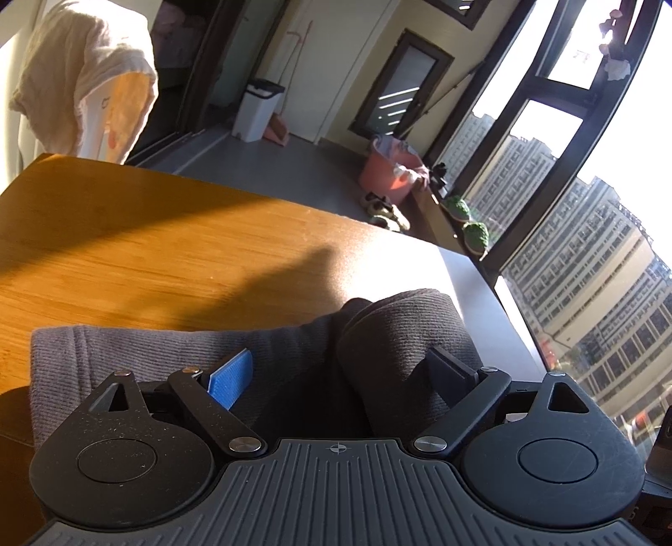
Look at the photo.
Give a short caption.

A folded dark grey ribbed cloth lies on a sunlit wooden table near a large window.

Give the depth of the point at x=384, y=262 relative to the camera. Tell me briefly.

332 mm or so.

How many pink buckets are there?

One

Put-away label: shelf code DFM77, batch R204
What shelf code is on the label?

DFM77

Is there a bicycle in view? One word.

No

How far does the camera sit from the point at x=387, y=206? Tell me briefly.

Around 1743 mm.

